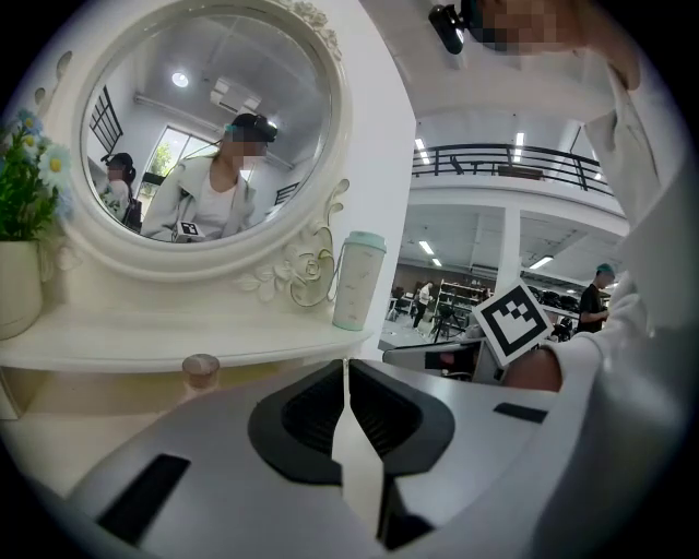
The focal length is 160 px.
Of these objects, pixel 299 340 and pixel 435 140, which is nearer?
pixel 299 340

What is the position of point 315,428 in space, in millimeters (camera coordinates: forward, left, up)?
(68, 17, -79)

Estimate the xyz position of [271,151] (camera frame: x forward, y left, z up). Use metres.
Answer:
(0.246, 0.139, 0.237)

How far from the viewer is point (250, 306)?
9.98 inches

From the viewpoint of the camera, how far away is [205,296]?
0.646 ft

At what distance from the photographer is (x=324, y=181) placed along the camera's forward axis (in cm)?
30.7

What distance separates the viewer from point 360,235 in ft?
0.969

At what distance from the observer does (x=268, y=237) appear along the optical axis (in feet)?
0.798

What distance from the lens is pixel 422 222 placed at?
3313mm

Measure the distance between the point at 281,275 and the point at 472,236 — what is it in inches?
160.80

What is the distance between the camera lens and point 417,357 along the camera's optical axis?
17.7 cm

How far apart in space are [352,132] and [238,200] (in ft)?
1.052

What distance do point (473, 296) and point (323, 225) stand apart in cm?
487.7

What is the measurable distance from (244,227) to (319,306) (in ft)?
0.698

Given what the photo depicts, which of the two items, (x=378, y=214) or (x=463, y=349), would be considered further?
(x=378, y=214)

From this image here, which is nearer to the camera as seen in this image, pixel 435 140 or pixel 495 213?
pixel 495 213

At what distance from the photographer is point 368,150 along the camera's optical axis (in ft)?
1.396

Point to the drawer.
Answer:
[99, 391]
